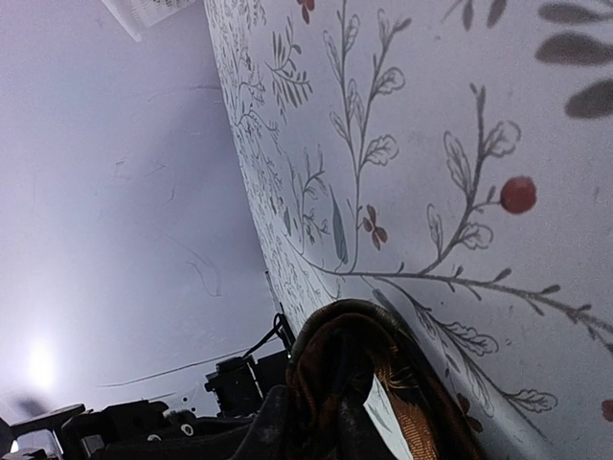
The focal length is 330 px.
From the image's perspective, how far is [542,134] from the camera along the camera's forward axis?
3.5cm

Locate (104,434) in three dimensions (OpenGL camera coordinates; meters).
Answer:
(-0.092, -0.093, -0.107)

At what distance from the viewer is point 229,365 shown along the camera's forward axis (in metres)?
0.437

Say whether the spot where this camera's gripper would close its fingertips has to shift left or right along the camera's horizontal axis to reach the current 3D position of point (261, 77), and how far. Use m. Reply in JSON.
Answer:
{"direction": "left", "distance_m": 0.030}

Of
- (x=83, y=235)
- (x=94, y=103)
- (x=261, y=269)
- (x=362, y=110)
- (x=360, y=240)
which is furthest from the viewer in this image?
(x=261, y=269)

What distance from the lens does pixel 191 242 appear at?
581 millimetres

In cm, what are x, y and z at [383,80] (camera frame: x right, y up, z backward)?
(1.7, 3.4, -6.8)

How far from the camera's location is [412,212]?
76mm

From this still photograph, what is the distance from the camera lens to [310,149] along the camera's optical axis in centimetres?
13.8

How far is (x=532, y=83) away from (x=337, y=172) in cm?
8.3

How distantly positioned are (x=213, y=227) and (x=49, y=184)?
32.2 centimetres

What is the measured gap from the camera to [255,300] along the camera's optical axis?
2.199 ft

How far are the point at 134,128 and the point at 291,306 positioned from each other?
0.382 m

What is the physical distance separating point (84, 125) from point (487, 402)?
0.601m

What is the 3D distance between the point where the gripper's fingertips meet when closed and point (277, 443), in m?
0.034

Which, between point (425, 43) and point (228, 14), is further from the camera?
point (228, 14)

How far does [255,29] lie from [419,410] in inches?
7.64

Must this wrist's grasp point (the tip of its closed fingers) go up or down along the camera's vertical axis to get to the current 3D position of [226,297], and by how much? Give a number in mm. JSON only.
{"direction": "down", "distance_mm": 90}

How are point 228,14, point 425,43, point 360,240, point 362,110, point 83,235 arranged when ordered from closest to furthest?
point 425,43 < point 362,110 < point 360,240 < point 228,14 < point 83,235

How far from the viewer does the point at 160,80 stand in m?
0.459

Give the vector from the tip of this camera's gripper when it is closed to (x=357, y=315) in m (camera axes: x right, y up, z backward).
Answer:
(0.014, 0.025, -0.004)

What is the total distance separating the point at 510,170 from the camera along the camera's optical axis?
0.043 m

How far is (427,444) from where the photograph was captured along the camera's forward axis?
0.264ft

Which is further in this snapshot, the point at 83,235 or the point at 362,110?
the point at 83,235

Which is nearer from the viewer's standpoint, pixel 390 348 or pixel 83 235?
pixel 390 348

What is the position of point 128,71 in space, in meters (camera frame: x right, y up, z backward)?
(-0.292, 0.254, -0.436)

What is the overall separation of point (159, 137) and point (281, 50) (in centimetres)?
44.0
